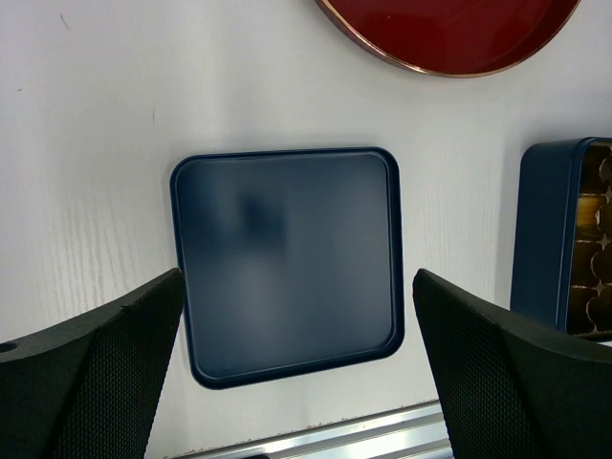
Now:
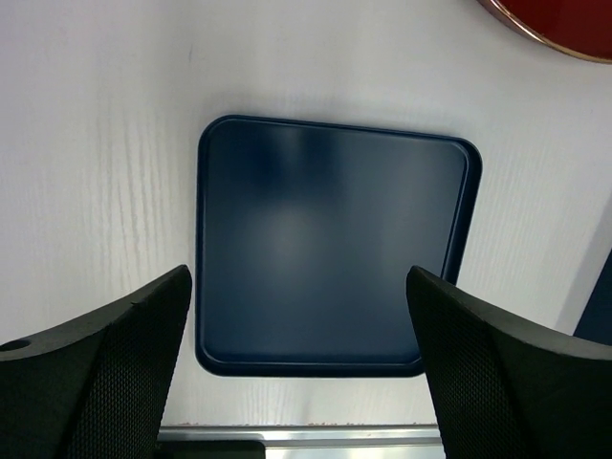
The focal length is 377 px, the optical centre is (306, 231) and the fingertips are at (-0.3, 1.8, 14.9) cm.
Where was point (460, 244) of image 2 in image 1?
[397, 232]
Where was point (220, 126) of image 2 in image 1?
[185, 168]
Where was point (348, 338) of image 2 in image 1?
[325, 333]
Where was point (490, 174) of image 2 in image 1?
[406, 172]
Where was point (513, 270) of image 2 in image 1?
[446, 247]
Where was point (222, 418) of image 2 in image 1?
[225, 438]
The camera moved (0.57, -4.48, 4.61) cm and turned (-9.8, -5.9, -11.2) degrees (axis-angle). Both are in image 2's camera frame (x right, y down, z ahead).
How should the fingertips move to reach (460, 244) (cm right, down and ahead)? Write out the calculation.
Match in image 1: (397, 232)
Lens distortion: small
Corrected for the turn = (397, 232) rotated by (9.8, 5.9, 11.2) degrees = (445, 189)
Shift in y = 189 - 244 = -55 px
Pixels from centre = 189 - 231 = -42 px
Depth = (focal length * move down - pixels from centre * move ahead) / shift = (377 * (-4.48) - (-42) * 4.61) / (-55) = (-1688.96 - (-193.62)) / (-55) = -1495.34 / (-55) = 27.2 cm
Right of the camera = (x - centre x) * depth / focal length = (460 - 306) * 27.2 / 377 = 11.1 cm
Down from the camera = (y - centre y) * depth / focal length = (244 - 231) * 27.2 / 377 = 0.9 cm
Offset = (right, down, depth) - fingertips = (11.1, 0.9, 27.2) - (-0.3, 1.8, 14.9) = (11.4, -0.9, 12.3) cm
Between the fingers? no
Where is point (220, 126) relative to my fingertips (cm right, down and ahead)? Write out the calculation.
Match in image 1: (185, 168)
Lens distortion: small
Corrected for the turn = (185, 168) rotated by (9.8, 5.9, 11.2) degrees = (243, 83)
Shift in y = 83 - 126 = -43 px
Pixels from centre = 83 - 231 = -148 px
Depth = (focal length * move down - pixels from centre * move ahead) / shift = (377 * (-4.48) - (-148) * 4.61) / (-43) = (-1688.96 - (-682.28)) / (-43) = -1006.68 / (-43) = 23.4 cm
Right of the camera = (x - centre x) * depth / focal length = (220 - 306) * 23.4 / 377 = -5.3 cm
Down from the camera = (y - centre y) * depth / focal length = (126 - 231) * 23.4 / 377 = -6.5 cm
Offset = (right, down, depth) - fingertips = (-5.3, -6.5, 23.4) - (-0.3, 1.8, 14.9) = (-5.0, -8.3, 8.5) cm
Between the fingers? no
